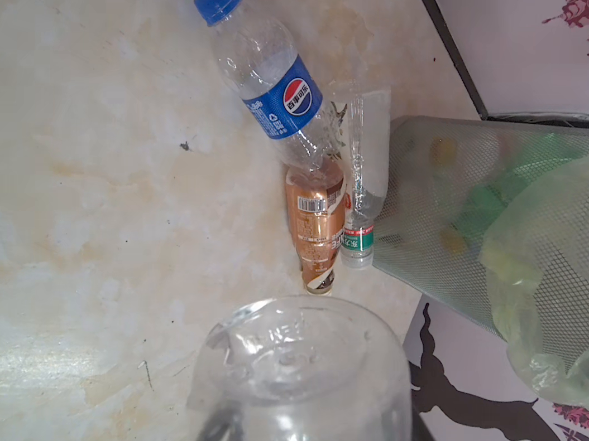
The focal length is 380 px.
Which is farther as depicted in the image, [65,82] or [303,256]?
[303,256]

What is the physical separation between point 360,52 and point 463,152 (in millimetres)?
158

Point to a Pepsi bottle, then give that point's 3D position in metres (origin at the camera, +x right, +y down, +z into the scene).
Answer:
(271,81), at (-0.017, -0.099, 0.281)

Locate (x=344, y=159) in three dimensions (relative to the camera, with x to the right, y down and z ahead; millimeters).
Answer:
(52, -59, 375)

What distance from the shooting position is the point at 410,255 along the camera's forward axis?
43.8cm

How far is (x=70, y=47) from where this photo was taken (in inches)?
9.19

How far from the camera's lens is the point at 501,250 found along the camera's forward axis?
0.334m

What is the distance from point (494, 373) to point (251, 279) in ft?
1.770

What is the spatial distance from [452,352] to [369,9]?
24.00 inches

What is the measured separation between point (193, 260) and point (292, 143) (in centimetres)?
13.1

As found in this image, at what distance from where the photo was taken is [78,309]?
0.283 metres

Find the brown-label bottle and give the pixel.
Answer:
(315,231)

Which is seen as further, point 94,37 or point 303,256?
point 303,256

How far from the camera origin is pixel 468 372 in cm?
70.6

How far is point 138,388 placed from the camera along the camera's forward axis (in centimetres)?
33.9

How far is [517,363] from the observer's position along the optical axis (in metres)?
0.328

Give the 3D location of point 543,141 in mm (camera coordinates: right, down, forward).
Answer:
(251, -74, 363)

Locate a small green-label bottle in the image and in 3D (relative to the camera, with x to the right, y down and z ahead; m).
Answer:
(358, 237), at (0.075, 0.017, 0.430)

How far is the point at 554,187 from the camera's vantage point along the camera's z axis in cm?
31.5

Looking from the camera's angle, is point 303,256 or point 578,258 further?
point 303,256
